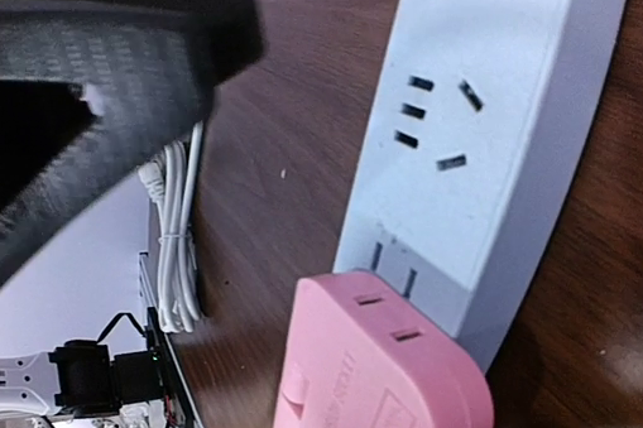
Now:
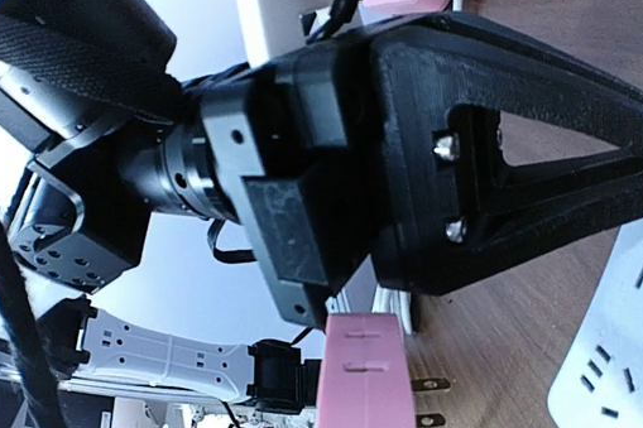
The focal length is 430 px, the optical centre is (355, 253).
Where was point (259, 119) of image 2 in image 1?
moved
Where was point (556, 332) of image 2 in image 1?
hidden
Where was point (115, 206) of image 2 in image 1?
out of view
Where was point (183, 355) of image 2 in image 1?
out of view
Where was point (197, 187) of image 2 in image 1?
out of view
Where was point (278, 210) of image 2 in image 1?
moved
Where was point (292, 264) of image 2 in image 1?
moved
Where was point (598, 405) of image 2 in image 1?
hidden
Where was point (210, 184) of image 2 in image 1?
out of view
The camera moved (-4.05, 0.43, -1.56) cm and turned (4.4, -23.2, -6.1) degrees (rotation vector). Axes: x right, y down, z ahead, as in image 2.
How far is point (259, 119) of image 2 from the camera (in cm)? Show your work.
Same point in image 1: it moved, so can't triangulate
Depth ≈ 7.8 cm
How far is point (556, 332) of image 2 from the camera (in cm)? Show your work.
Same point in image 1: hidden, so can't triangulate
Depth ≈ 18.2 cm
